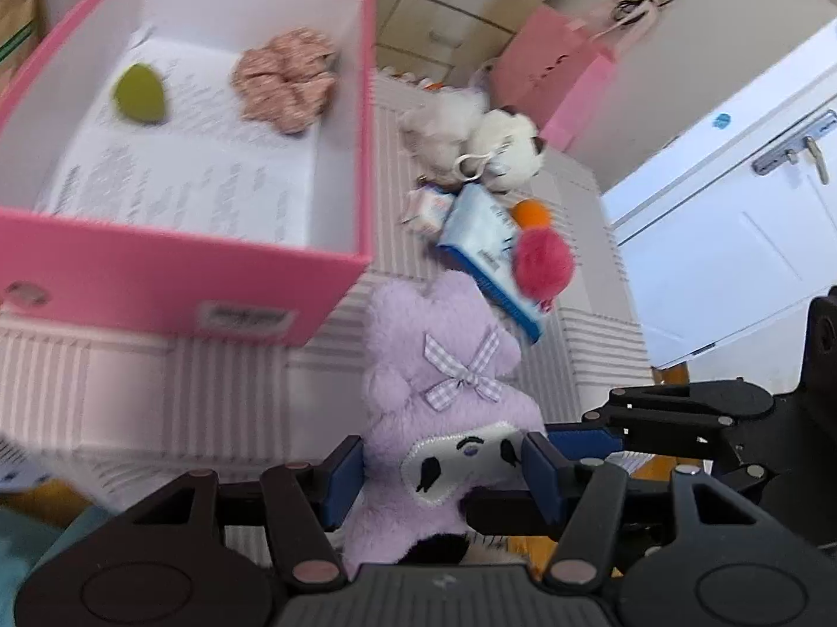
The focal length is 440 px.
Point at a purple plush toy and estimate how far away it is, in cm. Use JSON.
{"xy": [447, 429], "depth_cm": 14.6}
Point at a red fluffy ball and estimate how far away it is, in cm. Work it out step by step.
Position in the image: (545, 264)
Edge pixels: (543, 227), (543, 301)
Apparent size = 301 − 227 = 74 px
True size ≈ 5.9 cm
Distance from the camera = focal length × true size ÷ apparent size = 440 × 5.9 ÷ 74 = 35.1 cm
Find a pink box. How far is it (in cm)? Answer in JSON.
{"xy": [208, 222], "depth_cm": 25.2}
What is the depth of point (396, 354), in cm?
15.1
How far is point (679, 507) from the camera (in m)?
0.077
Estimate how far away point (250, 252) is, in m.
0.156
